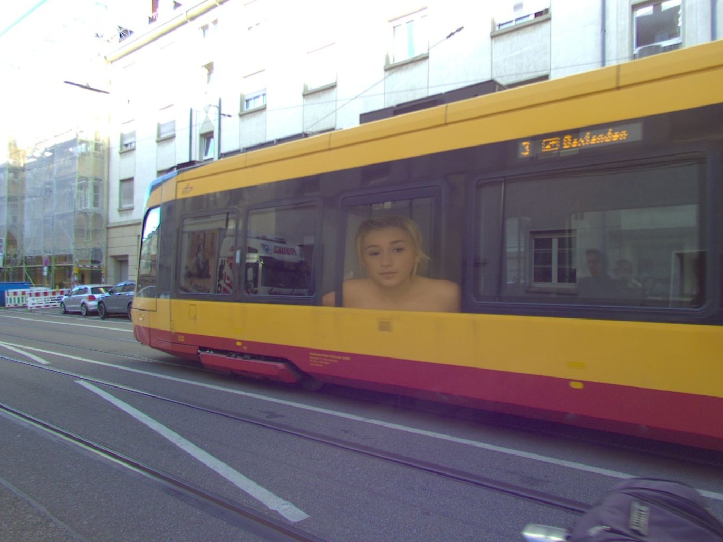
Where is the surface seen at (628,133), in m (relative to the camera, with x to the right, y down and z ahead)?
(2.15, -1.08, 4.14)

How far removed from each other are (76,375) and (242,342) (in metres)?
3.25

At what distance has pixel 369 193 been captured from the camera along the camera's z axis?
232 inches

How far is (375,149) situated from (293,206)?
140 centimetres

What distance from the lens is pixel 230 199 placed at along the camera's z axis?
7.77m

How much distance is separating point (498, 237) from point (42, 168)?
3631 centimetres

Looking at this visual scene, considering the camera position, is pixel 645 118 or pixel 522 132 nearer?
pixel 645 118

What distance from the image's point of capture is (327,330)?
626 cm

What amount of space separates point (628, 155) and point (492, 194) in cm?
123

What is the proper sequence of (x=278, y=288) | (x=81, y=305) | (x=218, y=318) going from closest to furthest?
(x=278, y=288) → (x=218, y=318) → (x=81, y=305)

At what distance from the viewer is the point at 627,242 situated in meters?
4.24

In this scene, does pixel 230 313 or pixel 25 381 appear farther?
pixel 25 381

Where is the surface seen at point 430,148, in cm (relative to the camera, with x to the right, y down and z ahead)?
(71, -123, 544)

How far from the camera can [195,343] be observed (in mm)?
8022

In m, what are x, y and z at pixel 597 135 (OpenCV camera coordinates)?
(1.99, -1.12, 4.36)

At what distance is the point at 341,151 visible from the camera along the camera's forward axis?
6.22 metres

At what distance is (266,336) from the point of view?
278 inches

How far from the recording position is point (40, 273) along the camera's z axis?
38.5 metres

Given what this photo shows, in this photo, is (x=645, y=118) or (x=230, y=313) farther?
(x=230, y=313)

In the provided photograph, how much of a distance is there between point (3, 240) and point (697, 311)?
44155 mm

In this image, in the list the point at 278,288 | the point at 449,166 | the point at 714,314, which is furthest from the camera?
the point at 278,288

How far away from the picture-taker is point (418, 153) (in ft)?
18.0

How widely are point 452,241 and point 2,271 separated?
4278cm
